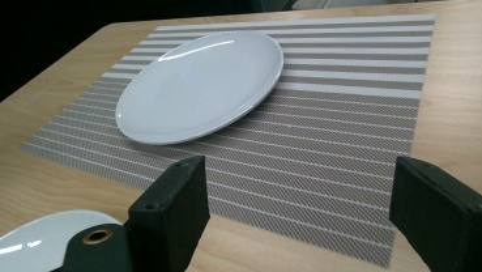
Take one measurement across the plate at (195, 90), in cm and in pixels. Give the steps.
Real size: about 19.7 cm
Edges: (119, 128), (280, 47)
Size in the image = sqrt((280 - 119)^2 + (128 - 47)^2) = 180 px
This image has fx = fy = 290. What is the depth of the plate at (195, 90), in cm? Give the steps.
Depth = focal length * real size / size in the image = 290 * 19.7 / 180 = 31.7 cm
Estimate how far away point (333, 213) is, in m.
0.20
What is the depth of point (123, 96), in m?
0.34
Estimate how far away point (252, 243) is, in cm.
19.9
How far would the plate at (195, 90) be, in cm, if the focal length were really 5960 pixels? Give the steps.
Depth = focal length * real size / size in the image = 5960 * 19.7 / 180 = 652.3 cm
